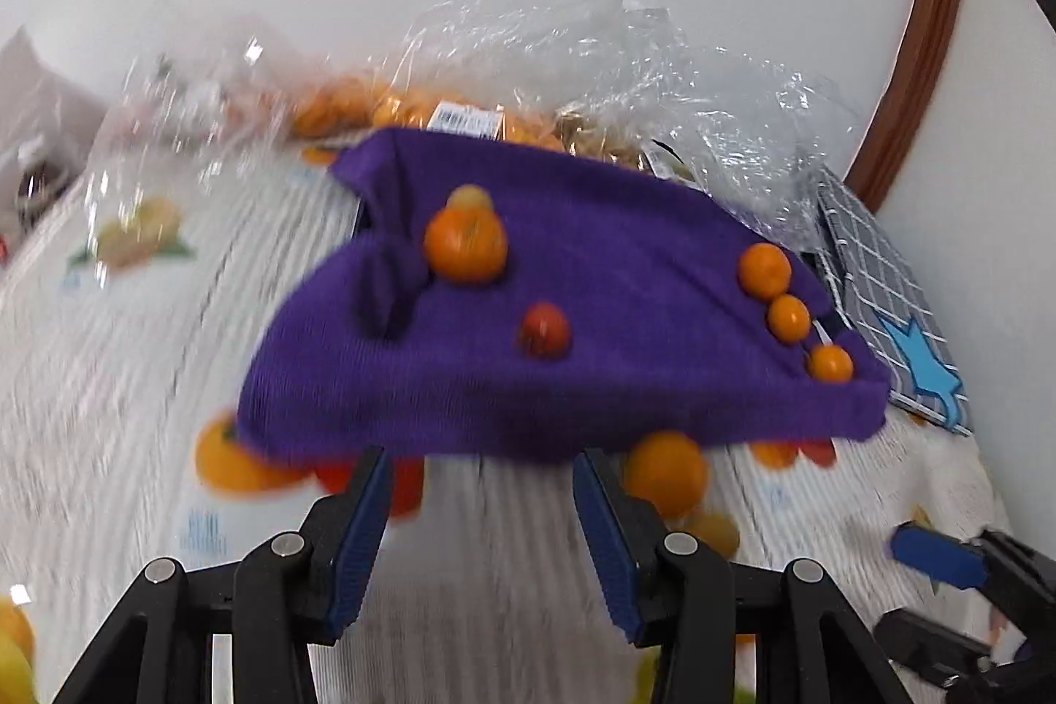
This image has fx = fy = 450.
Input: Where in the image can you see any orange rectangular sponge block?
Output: This photo doesn't show any orange rectangular sponge block.
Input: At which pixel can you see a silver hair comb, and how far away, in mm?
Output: I can't tell, because I don't see any silver hair comb.
Input: The large orange near x=466, y=245: how wide in mm?
Output: 40 mm
Input: how far away is the loose orange near x=664, y=472 from the camera in this shot
(in mm)
Output: 148 mm
